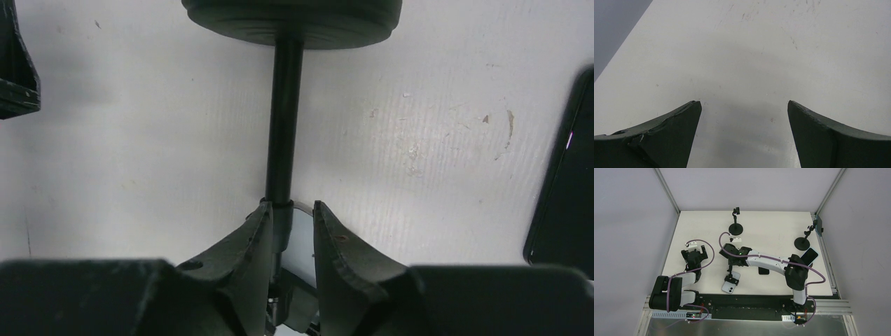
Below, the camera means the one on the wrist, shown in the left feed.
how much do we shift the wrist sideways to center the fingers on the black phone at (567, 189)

Just about 195 millimetres right.

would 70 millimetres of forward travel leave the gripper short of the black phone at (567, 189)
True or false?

False

